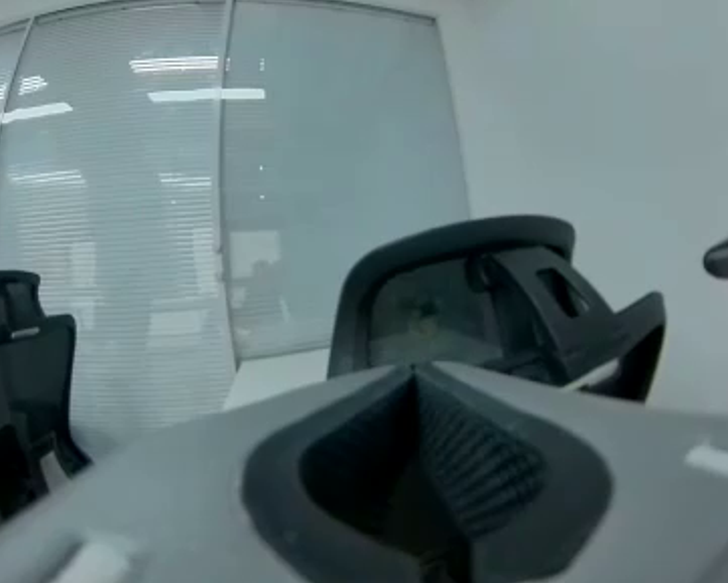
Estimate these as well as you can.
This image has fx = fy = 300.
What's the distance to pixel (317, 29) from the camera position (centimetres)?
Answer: Depth: 105.6 centimetres.
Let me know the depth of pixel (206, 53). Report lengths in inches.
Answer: I'd say 37.9 inches.
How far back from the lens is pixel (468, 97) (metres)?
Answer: 1.266 metres or so.
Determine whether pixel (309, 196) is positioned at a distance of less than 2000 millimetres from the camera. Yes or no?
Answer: Yes.
